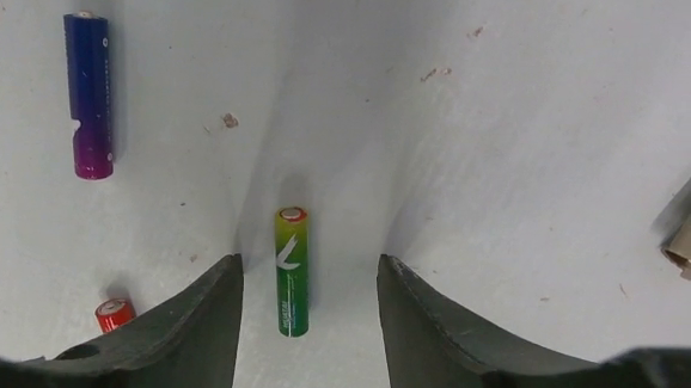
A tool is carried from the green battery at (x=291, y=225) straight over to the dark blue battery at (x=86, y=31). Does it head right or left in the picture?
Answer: Left
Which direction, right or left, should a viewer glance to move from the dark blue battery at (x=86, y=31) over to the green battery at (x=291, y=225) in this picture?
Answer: Right
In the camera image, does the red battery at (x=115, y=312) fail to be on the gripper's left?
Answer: No
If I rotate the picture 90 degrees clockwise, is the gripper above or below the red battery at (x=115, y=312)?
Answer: Below
